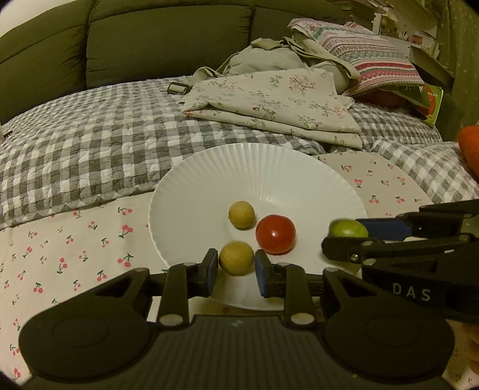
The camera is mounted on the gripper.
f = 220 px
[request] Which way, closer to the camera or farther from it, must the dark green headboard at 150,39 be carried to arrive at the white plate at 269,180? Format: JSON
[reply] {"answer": "closer"}
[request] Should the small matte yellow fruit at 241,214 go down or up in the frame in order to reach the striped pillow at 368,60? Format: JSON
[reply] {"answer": "up"}
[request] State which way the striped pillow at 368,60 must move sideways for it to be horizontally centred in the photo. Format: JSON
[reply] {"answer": "left"}
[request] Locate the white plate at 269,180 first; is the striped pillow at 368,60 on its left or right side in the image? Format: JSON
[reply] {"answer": "right"}
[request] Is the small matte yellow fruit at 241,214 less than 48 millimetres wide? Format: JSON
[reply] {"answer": true}
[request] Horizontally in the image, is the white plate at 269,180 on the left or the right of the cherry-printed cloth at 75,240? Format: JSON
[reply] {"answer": "right"}
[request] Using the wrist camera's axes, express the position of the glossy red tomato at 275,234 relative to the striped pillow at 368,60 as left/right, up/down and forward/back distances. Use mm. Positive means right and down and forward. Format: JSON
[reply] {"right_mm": -297, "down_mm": 382, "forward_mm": -210}
